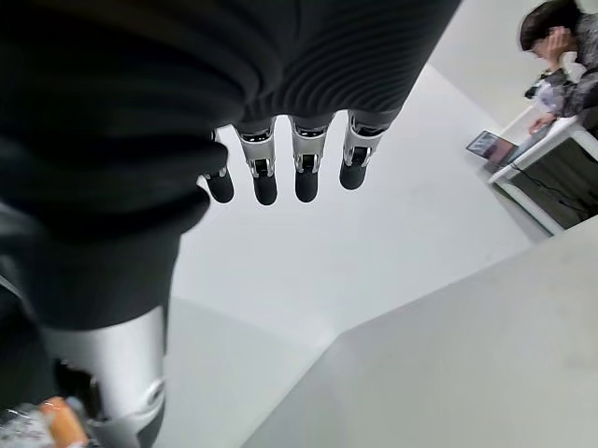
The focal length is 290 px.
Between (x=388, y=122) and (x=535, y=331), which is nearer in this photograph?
(x=388, y=122)

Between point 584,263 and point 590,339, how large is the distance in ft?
0.429

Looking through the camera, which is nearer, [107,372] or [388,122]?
[107,372]

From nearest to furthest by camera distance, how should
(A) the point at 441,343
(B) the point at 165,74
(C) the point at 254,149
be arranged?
(B) the point at 165,74 < (C) the point at 254,149 < (A) the point at 441,343

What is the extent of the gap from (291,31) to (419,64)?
3.6cm

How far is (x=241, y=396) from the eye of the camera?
2.667 ft

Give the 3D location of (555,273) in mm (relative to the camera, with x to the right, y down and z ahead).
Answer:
(329, 44, 355)

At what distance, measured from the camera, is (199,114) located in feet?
0.206

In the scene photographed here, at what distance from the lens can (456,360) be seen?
36.5 cm

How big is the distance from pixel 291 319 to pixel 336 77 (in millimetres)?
930

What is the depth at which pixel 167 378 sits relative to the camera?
2.588ft

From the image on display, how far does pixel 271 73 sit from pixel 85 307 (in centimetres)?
6.6

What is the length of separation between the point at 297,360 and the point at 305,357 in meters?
0.026

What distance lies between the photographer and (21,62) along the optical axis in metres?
0.046

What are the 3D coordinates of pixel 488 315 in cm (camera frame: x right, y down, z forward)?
(27.3, 10.5, 39.4)

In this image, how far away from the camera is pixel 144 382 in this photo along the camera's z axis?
79mm

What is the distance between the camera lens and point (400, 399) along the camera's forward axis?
388 mm

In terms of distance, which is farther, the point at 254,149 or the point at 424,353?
the point at 424,353

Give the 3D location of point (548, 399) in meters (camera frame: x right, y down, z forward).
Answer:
(0.207, 0.127, 0.228)

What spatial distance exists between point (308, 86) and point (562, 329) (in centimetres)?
34.6

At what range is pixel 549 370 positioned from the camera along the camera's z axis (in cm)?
24.8

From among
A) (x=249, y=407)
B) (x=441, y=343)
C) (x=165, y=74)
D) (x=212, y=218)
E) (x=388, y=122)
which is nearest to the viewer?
(x=165, y=74)

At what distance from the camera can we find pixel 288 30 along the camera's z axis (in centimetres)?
6.1
